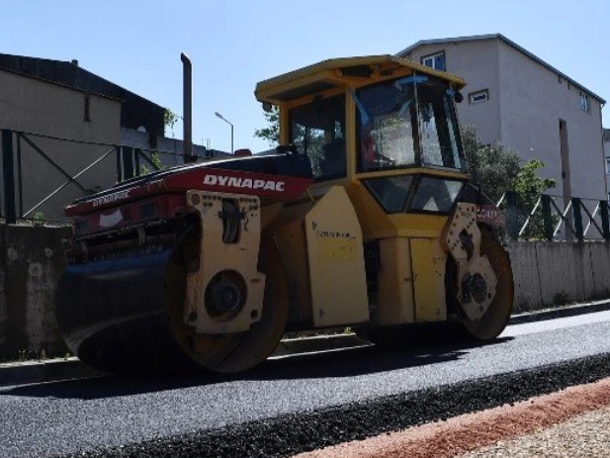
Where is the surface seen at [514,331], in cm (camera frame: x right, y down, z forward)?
(244, 119, 979)

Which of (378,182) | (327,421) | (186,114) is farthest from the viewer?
(186,114)

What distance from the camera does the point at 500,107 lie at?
108 ft

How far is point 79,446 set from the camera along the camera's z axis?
3.60 m

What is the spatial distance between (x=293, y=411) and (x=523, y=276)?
442 inches

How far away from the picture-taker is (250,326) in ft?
20.7

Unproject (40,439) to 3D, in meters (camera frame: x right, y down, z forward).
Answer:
(-1.15, 0.92, 3.84)

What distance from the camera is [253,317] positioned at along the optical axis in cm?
621

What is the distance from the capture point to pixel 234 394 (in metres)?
4.98

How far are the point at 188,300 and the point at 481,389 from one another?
2150 mm

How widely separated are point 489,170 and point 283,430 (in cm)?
2560

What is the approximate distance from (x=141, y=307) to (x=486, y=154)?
2500 centimetres

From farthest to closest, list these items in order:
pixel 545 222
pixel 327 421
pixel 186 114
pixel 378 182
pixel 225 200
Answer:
1. pixel 545 222
2. pixel 186 114
3. pixel 378 182
4. pixel 225 200
5. pixel 327 421

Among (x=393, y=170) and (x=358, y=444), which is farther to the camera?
(x=393, y=170)

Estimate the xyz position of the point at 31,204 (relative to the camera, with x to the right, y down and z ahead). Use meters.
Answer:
(-2.85, -0.25, 9.35)

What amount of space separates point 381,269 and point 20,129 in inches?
614

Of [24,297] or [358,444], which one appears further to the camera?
[24,297]

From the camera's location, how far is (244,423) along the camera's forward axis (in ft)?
12.8

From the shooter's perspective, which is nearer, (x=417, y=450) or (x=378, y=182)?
(x=417, y=450)

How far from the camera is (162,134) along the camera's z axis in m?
33.2

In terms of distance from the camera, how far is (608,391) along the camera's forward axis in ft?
14.6

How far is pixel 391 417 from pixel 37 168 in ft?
22.0

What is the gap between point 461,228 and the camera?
26.0ft
